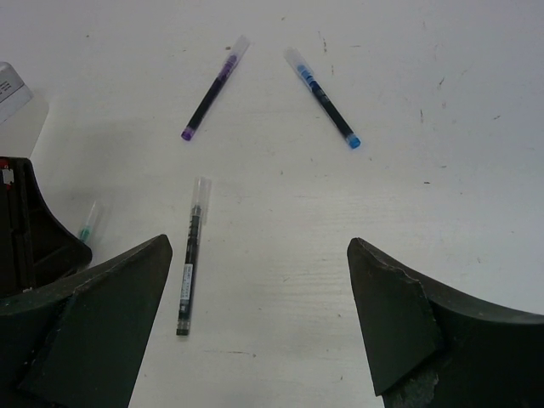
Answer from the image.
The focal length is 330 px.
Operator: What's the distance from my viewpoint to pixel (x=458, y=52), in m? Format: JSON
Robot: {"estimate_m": 0.327}
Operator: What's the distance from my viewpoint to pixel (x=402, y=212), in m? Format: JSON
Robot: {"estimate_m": 0.278}
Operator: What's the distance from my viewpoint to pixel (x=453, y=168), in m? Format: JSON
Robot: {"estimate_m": 0.284}
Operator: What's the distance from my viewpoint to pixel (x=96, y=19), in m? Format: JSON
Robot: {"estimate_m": 0.452}
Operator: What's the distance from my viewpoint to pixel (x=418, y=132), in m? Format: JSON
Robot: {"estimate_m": 0.302}
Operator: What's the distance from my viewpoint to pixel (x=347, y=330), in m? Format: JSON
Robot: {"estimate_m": 0.251}
